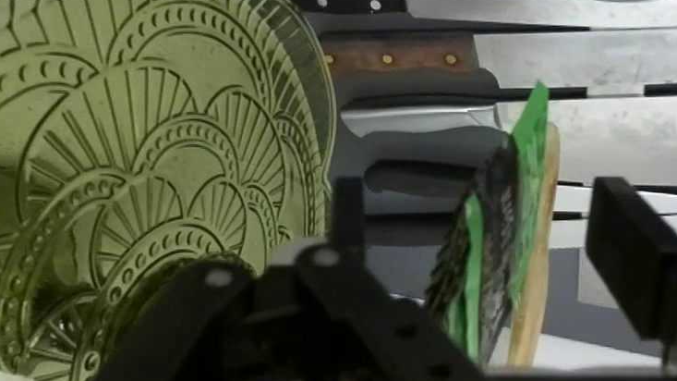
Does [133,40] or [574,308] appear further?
[574,308]

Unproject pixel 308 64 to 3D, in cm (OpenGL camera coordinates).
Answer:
(-1.5, 6.3, -33.3)

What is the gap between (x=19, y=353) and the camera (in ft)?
0.664

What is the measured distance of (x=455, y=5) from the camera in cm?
41.2

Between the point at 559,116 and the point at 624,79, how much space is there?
5.1cm

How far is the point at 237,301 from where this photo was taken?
0.112m

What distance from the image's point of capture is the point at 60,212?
20.8 centimetres

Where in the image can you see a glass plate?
(160, 41)

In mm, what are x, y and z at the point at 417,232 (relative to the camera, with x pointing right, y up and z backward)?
(67, -35, -576)

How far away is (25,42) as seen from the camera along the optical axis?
0.612 feet

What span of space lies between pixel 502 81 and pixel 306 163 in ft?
0.532

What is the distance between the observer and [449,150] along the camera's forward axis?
509mm

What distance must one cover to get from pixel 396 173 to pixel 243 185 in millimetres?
251

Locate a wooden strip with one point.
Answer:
[537,264]

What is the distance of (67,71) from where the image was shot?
0.659 feet

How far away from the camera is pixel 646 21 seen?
37.3cm

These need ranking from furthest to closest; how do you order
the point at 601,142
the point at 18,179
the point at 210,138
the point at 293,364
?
1. the point at 601,142
2. the point at 210,138
3. the point at 18,179
4. the point at 293,364

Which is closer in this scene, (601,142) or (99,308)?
(99,308)

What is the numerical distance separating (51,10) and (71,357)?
108 millimetres
